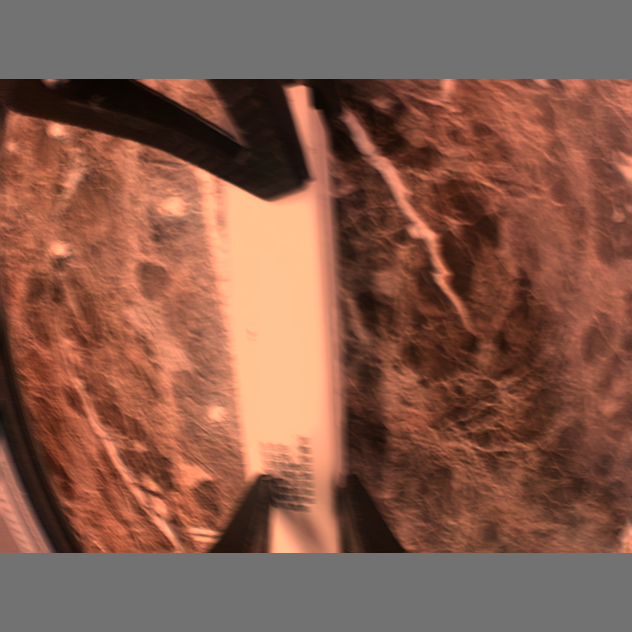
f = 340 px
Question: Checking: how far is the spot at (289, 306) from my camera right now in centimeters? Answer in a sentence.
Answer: Relative to the camera, the spot at (289, 306) sits at a depth of 8.9 cm.

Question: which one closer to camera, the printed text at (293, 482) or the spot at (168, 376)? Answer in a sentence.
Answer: From the camera's viewpoint, the closer of the printed text at (293, 482) and the spot at (168, 376) is the printed text at (293, 482).

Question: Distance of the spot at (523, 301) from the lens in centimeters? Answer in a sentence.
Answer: The spot at (523, 301) sits 9.9 cm from the camera.

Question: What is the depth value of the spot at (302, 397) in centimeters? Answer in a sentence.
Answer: The photo places the spot at (302, 397) at a depth of 9.0 cm.

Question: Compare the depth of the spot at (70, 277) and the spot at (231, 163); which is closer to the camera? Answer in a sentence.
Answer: Of the two, the spot at (70, 277) and the spot at (231, 163), the one nearest the camera is the spot at (231, 163).

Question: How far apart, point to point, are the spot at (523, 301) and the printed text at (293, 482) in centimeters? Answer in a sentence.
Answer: The vector from the spot at (523, 301) to the printed text at (293, 482) has a length of 9.5 cm.

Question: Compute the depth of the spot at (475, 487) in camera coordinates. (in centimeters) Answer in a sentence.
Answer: From the lens, the spot at (475, 487) is about 10.7 cm away.

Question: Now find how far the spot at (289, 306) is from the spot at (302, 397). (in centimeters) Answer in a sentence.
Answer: The actual distance between the spot at (302, 397) and the spot at (289, 306) is close to 2.5 cm.

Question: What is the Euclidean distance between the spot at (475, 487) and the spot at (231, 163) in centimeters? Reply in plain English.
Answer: Straight-line distance, the spot at (475, 487) to the spot at (231, 163): 13.4 cm.

